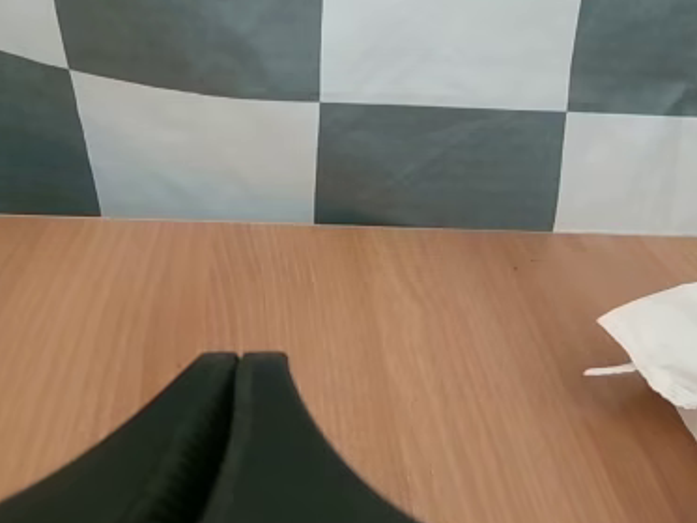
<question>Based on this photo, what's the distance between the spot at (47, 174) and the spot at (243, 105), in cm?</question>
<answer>About 13.6 centimeters.</answer>
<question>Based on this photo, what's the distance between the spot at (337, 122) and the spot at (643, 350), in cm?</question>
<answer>About 22.4 centimeters.</answer>
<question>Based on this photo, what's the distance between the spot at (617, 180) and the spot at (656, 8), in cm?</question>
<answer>About 10.7 centimeters.</answer>
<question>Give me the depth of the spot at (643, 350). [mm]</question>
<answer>About 307 millimeters.</answer>
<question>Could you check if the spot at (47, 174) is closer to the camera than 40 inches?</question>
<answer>Yes.</answer>
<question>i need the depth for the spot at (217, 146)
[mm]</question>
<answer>About 444 millimeters.</answer>
